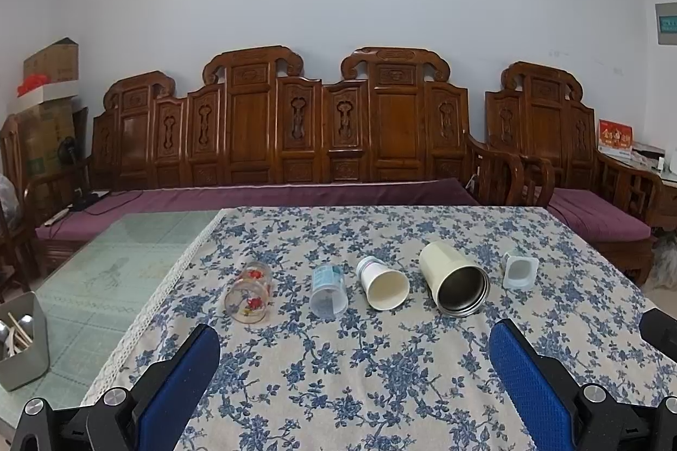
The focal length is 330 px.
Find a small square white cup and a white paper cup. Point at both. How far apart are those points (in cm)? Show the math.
Small square white cup: at (519, 270), depth ≈ 56.0 cm
White paper cup: at (382, 284), depth ≈ 51.4 cm
Difference across the image ≈ 26.1 cm
Depth difference = 56.0 − 51.4 = 4.6 cm
Straight-line distance = √(difference across the image² + depth difference²) = √(26.1² + 4.6²) = 26.5 cm
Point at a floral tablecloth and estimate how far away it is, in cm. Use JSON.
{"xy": [356, 404], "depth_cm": 35.8}
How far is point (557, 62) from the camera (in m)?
1.432
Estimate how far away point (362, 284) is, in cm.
54.0
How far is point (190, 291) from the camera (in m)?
0.559
